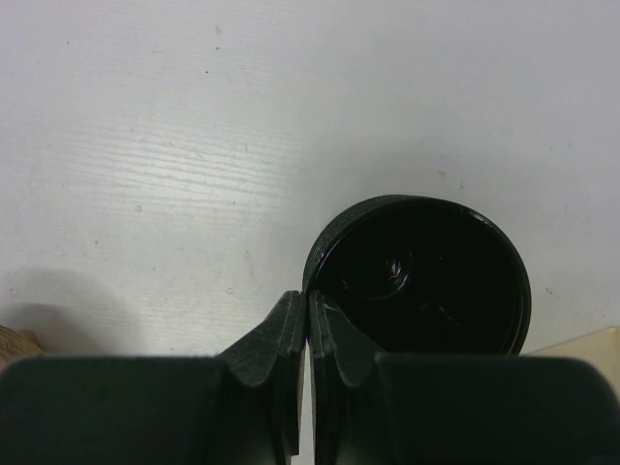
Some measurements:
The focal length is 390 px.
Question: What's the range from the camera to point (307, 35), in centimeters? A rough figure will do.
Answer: 27 cm

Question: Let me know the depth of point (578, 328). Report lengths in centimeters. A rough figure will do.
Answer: 30 cm

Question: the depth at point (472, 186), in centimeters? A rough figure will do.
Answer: 28 cm

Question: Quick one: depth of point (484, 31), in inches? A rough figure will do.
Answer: 11 in

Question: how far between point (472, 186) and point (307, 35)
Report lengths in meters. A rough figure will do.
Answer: 0.16 m

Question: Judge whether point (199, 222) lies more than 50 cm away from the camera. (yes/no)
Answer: No

